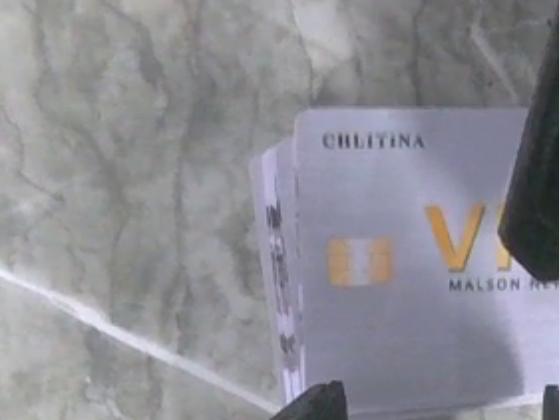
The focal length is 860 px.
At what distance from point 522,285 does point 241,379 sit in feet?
0.188

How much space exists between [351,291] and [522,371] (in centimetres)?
3.6

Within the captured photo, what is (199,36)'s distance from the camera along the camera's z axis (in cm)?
17.0

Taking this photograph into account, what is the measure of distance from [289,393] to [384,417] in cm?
2.1

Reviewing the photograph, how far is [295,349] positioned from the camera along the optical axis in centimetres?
16.3

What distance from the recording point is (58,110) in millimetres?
172

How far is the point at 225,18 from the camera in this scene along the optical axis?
0.170 metres

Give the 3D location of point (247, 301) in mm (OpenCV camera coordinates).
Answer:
(-6, 18, 171)

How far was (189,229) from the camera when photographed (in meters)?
0.171

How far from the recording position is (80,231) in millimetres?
172

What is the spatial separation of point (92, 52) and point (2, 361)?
0.059 m

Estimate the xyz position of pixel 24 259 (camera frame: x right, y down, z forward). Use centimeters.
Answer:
(-4.6, 1.0, 17.2)

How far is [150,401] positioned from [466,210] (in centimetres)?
7.1

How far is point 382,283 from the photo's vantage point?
0.513ft

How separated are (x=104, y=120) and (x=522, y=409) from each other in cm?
9.8

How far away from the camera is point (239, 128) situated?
0.170 meters

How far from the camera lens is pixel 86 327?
172 mm

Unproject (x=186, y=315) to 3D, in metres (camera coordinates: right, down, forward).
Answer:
(-0.017, 0.020, 0.171)
